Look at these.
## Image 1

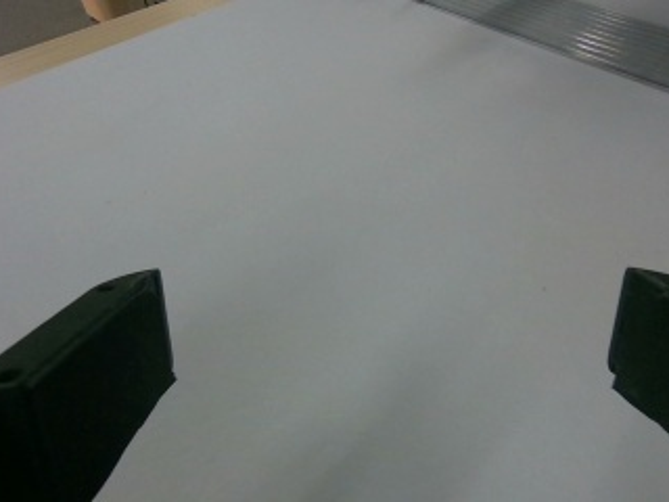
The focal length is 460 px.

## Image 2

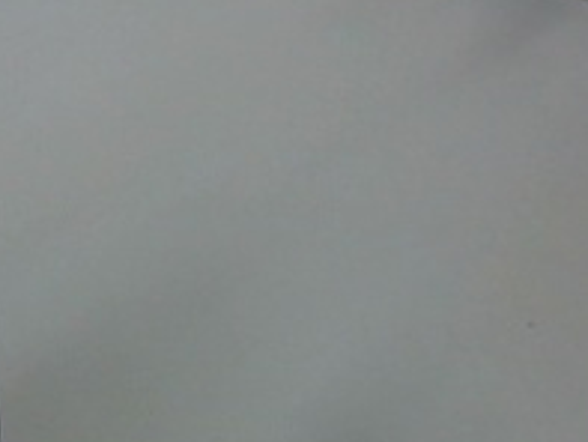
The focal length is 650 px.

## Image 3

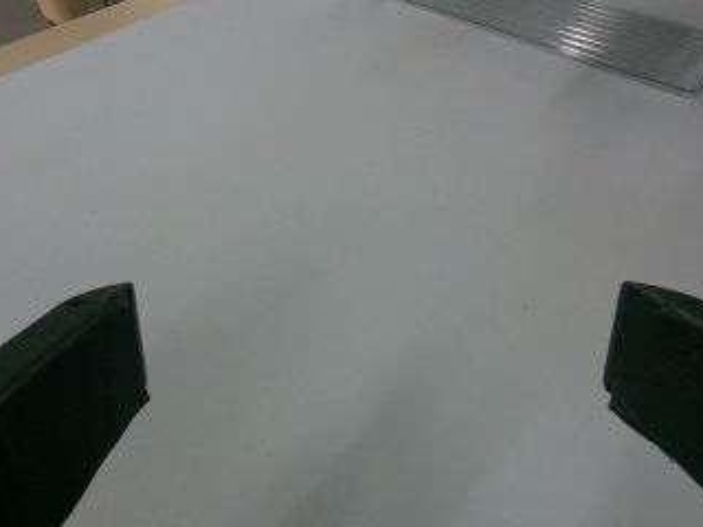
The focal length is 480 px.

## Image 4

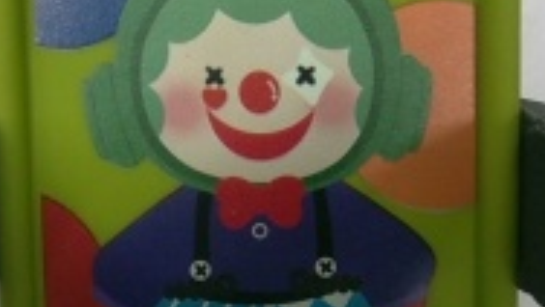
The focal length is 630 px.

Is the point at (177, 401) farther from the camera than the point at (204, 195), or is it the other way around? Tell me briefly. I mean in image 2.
That's the point at (204, 195).
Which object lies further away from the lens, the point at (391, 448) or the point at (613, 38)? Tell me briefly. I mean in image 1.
The point at (613, 38) is farther.
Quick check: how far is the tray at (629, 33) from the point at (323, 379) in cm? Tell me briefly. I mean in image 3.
Just about 34.7 cm.
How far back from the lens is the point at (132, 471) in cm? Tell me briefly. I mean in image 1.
Roughly 15.9 cm from the viewpoint.
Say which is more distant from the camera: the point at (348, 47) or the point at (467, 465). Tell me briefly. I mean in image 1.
Looks like the point at (348, 47).
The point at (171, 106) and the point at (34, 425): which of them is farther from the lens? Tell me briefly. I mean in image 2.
The farther one is the point at (171, 106).
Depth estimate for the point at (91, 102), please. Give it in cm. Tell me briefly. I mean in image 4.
The camera is 7.9 cm from the point at (91, 102).
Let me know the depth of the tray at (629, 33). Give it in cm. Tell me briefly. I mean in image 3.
It's roughly 35.4 cm from the lens.
